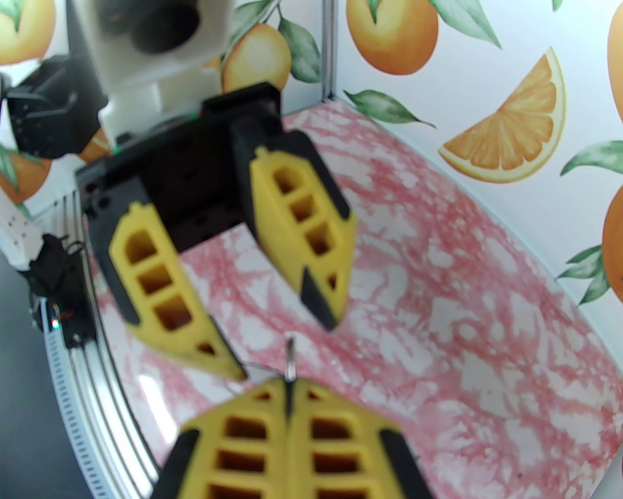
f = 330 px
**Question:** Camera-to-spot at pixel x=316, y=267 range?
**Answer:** 10.6cm

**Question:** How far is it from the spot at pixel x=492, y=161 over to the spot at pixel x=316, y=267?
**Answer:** 58.3cm

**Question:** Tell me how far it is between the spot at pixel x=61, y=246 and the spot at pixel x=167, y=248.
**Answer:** 44.0cm

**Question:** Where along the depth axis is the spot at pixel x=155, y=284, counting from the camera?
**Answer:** 9.9cm

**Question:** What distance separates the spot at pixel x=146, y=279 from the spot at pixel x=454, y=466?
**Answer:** 43.4cm

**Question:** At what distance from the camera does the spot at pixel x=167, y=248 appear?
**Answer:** 9.7cm

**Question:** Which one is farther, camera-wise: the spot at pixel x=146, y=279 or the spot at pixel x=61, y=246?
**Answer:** the spot at pixel x=61, y=246

